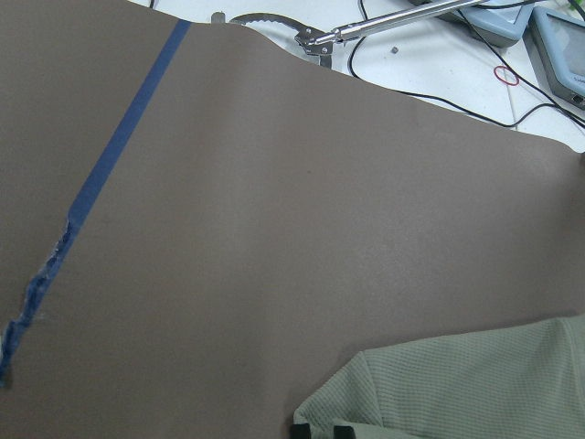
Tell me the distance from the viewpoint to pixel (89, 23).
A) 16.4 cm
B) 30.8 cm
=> B)
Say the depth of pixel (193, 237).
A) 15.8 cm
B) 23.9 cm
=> B)
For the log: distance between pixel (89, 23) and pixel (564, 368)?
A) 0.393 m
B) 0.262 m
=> A)
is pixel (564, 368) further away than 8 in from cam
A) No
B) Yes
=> B)
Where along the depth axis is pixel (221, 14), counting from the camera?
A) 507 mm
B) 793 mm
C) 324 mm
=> A)
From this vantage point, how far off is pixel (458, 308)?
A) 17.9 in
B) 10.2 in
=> B)
